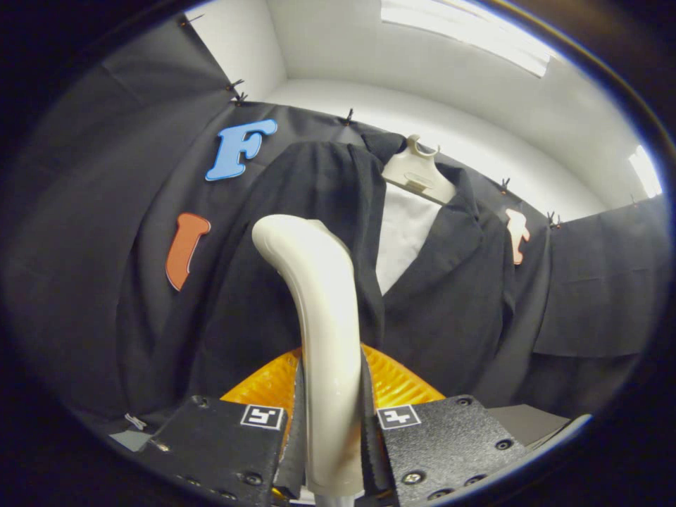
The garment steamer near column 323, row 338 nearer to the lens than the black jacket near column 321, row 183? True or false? True
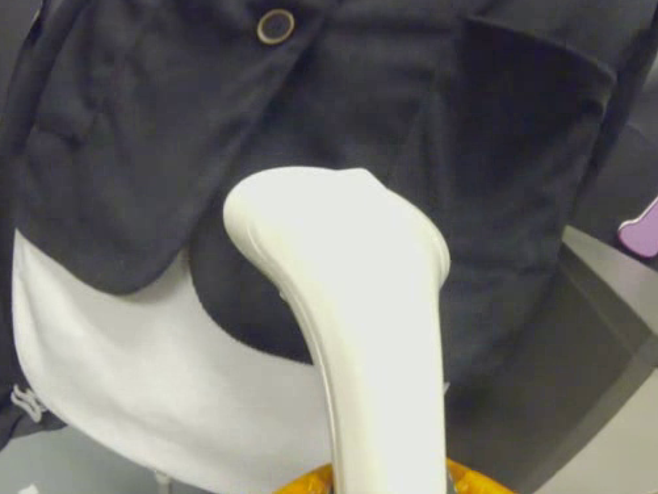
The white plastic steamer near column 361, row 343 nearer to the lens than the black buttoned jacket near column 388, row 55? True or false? True
